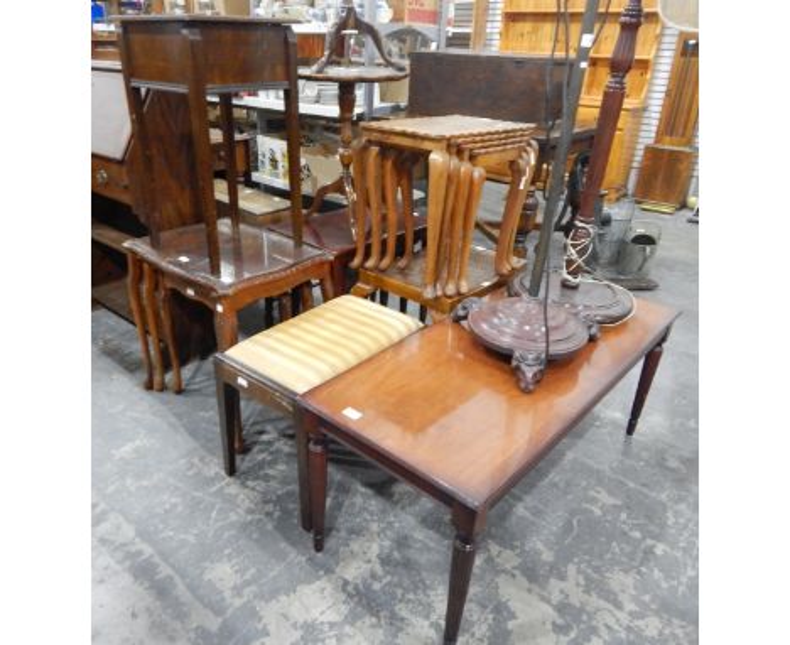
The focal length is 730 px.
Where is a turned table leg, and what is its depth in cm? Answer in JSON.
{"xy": [434, 216], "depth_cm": 221.8}
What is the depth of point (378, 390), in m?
1.816
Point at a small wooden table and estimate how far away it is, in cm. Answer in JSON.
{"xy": [446, 198], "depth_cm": 219.5}
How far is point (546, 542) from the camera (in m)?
2.116
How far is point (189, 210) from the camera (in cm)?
270.8
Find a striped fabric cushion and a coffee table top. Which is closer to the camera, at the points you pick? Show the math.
Striped fabric cushion: at (323, 341), depth ~ 208.8 cm
Coffee table top: at (473, 406), depth ~ 176.7 cm
Comparison: 176.7 < 208.8
Closer to the camera: coffee table top
